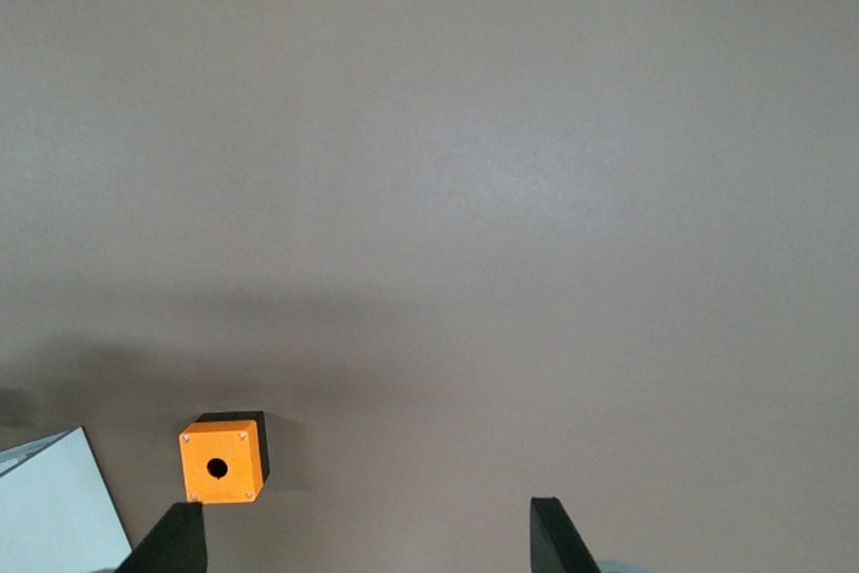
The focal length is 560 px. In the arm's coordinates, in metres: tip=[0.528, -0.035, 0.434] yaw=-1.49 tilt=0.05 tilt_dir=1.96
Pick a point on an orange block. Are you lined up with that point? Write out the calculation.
Orange block: at (224, 446)
Where the gripper would land: (410, 307)
Offset right in the picture: about -0.189 m
Offset up in the picture: about -0.131 m
Picture right, in the arm's axes = (cos(yaw), sin(yaw)) = (cos(-1.49), sin(-1.49)) = (0.081, -0.997)
Picture up, in the arm's axes = (-sin(yaw), cos(yaw)) = (0.997, 0.081)
Move = offset right * picture right + offset up * picture up = -0.189 * (0.081, -0.997) + (-0.131) * (0.997, 0.081) = (-0.146, 0.178) m
Target = tip + move = (0.528, -0.035) + (-0.146, 0.178) = (0.382, 0.143) m
Distance to move = sqrt((-0.146)^2 + 0.178^2) = 0.230 m
Lined up (within 0.02 m)? 0.230 >= 0.02, so no
